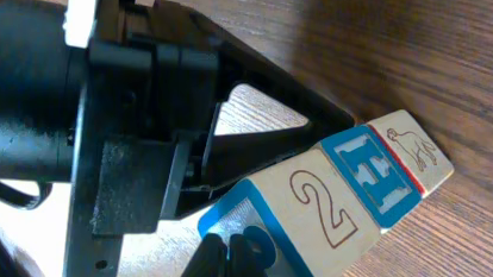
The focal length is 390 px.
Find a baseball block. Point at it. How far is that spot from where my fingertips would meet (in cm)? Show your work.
Where the fingertips would meet: at (223, 253), depth ≈ 9.5 cm
Baseball block: at (313, 208), depth ≈ 10.3 cm
Ahead = object depth − fingertip depth = 10.3 − 9.5 = 0.8 cm
Right of the fingertips ≈ 2.4 cm
Down from the fingertips ≈ -0.9 cm
Distance = √(ahead² + right² + down²) = √(0.8² + 2.4² + (-0.9)²) = 2.7 cm
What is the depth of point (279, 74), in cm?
13.0
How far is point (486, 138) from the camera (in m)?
0.14
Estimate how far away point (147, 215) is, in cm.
9.5
